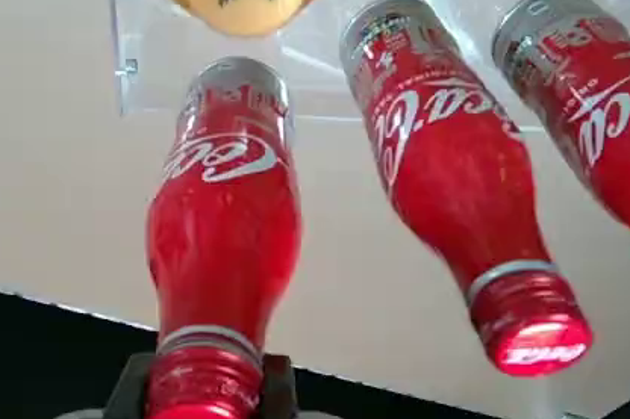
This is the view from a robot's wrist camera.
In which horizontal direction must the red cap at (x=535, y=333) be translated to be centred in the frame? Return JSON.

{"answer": "left"}

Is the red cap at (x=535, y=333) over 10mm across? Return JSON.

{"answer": true}

